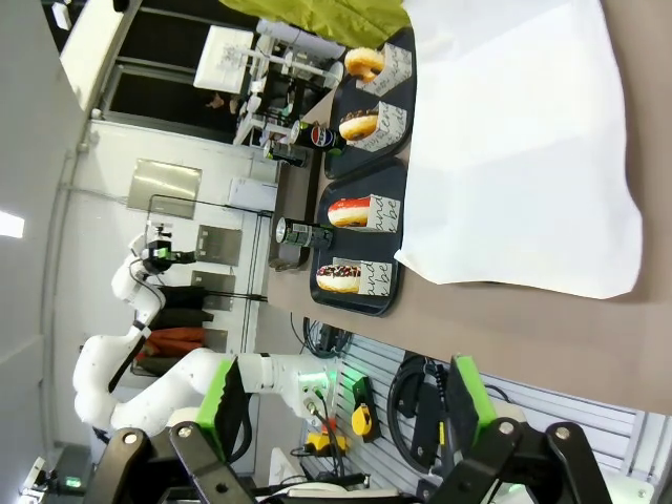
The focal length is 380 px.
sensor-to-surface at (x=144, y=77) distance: 3.90 m
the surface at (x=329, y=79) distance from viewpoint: 2.98 m
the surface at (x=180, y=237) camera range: 4.09 m
